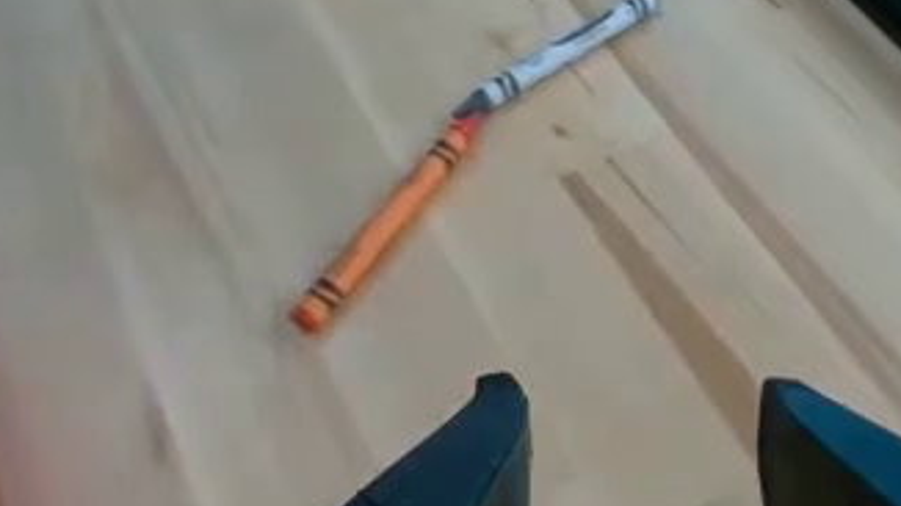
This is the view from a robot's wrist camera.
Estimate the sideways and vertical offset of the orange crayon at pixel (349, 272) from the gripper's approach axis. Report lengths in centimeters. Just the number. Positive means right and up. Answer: (-7.7, -3.9)
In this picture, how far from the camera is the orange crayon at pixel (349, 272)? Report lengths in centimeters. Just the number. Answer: 26.4
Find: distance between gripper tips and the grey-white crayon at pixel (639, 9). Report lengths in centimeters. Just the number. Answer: 24.5
